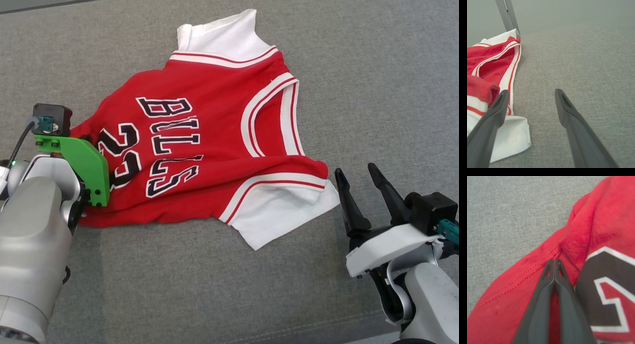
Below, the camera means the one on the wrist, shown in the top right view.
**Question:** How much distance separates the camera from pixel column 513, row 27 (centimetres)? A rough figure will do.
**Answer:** 61cm

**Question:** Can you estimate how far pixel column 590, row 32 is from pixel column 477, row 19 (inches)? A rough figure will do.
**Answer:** 23in

